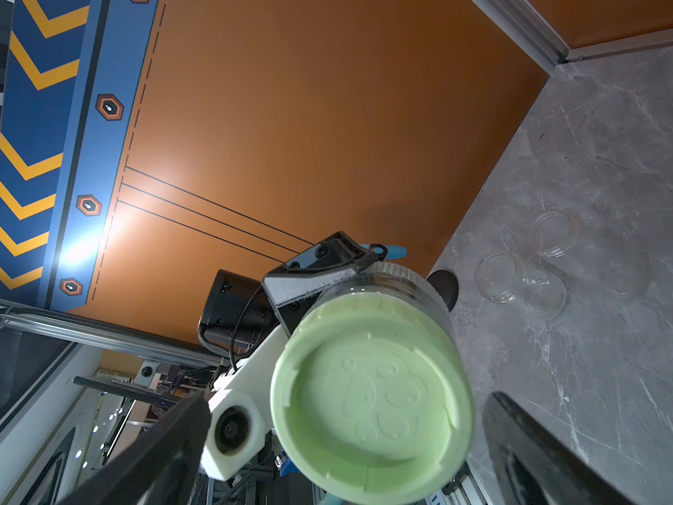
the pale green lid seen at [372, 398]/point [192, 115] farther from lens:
point [192, 115]
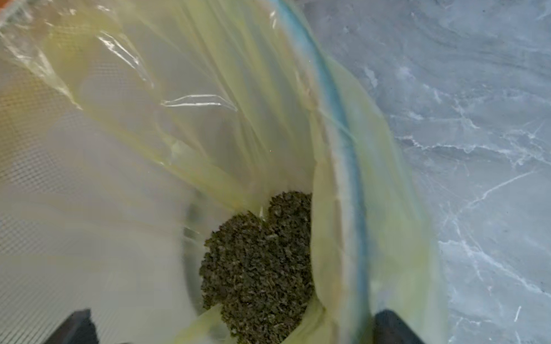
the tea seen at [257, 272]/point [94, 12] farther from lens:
the tea seen at [257, 272]
